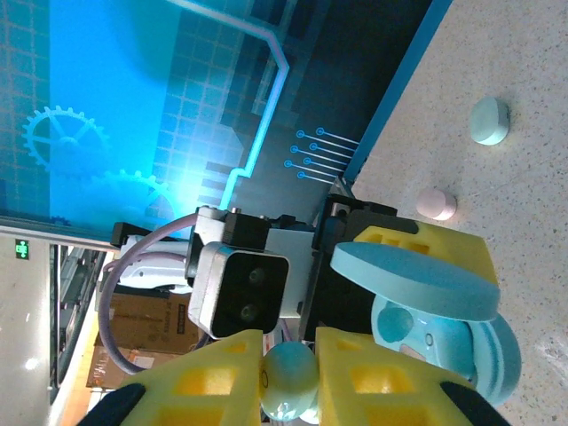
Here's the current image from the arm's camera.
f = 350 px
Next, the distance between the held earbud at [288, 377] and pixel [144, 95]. 67.5 cm
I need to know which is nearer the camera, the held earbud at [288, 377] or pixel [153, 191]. the held earbud at [288, 377]
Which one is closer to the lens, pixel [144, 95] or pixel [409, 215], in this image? pixel [409, 215]
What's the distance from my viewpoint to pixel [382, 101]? 71.3 cm
